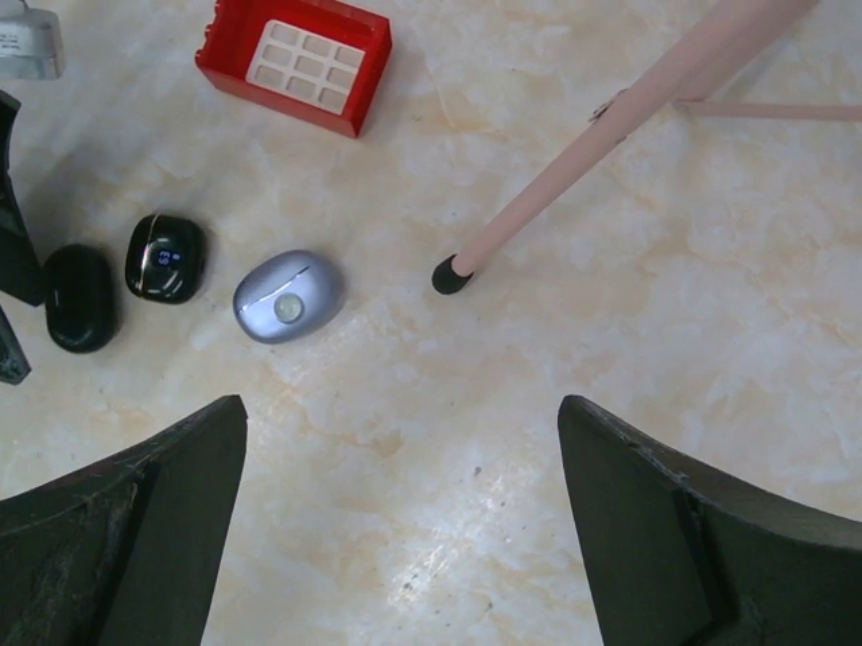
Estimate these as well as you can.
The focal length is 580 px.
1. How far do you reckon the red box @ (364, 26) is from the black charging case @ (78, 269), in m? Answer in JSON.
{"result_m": 0.224}
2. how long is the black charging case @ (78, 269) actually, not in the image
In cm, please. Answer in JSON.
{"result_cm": 6.5}
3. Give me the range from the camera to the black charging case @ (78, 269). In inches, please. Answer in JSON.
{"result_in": 13.7}
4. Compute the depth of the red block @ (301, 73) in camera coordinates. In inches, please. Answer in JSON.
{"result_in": 14.4}
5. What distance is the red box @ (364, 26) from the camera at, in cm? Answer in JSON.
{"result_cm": 34.4}
